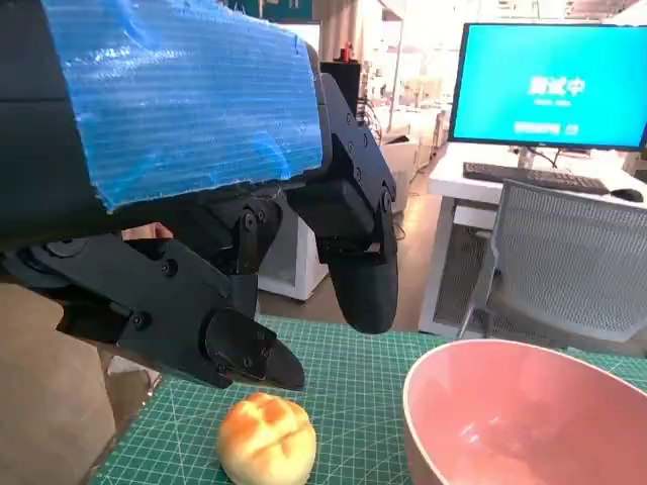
Query: How far from the camera would you say the surface at (515, 205) is in cm? Digits only.
Result: 102.3
Query: What's the distance between the surface at (586, 230) and the surface at (209, 460) in cm? Digits only.
Result: 102.6
Query: distance from the surface at (459, 344) to the surface at (588, 452) in cm? Digits only.
Result: 11.9
Query: From this vantage point, how far off is the surface at (459, 344) in cm? Digits only.
Result: 32.4
Query: Depth to the surface at (209, 460), please. (Unit: cm) Digits only.
Result: 31.2
Query: how far away is the surface at (588, 452) from the camera in this shot
(Unit: cm) Digits only.
Result: 29.6
